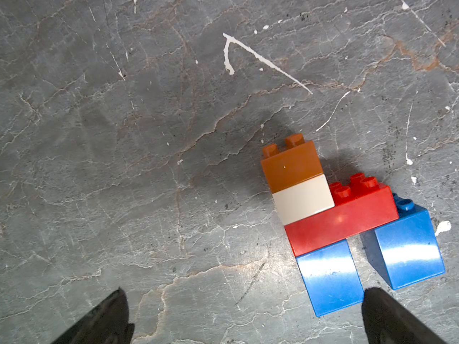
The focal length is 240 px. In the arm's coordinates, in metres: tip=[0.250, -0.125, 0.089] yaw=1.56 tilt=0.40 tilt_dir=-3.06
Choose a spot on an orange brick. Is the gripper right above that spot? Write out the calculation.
Orange brick: at (292, 166)
Going straight down, the gripper lands at: (253, 239)
Gap right in the picture ≈ 0.023 m
Gap up in the picture ≈ 0.050 m
Picture right, in the arm's axes = (cos(yaw), sin(yaw)) = (cos(1.56), sin(1.56)) = (0.011, 1.000)
Picture up, in the arm's axes = (-sin(yaw), cos(yaw)) = (-1.000, 0.011)
Move = gap right * picture right + gap up * picture up = 0.023 * (0.011, 1.000) + 0.050 * (-1.000, 0.011) = (-0.050, 0.024) m
New position = tip + move = (0.250, -0.125) + (-0.050, 0.024) = (0.200, -0.101) m
Length of the move = sqrt((-0.050)^2 + 0.024^2) = 0.055 m
Lined up (within 0.02 m)? 0.055 >= 0.02, so no
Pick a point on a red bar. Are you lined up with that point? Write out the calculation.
Red bar: at (364, 209)
Going straight down, the gripper lands at: (253, 239)
Gap right in the picture ≈ 0.064 m
Gap up in the picture ≈ 0.028 m
Picture right, in the arm's axes = (cos(yaw), sin(yaw)) = (cos(1.56), sin(1.56)) = (0.011, 1.000)
Picture up, in the arm's axes = (-sin(yaw), cos(yaw)) = (-1.000, 0.011)
Move = gap right * picture right + gap up * picture up = 0.064 * (0.011, 1.000) + 0.028 * (-1.000, 0.011) = (-0.027, 0.064) m
New position = tip + move = (0.250, -0.125) + (-0.027, 0.064) = (0.223, -0.061) m
Length of the move = sqrt((-0.027)^2 + 0.064^2) = 0.069 m
Lined up (within 0.02 m)? 0.069 >= 0.02, so no
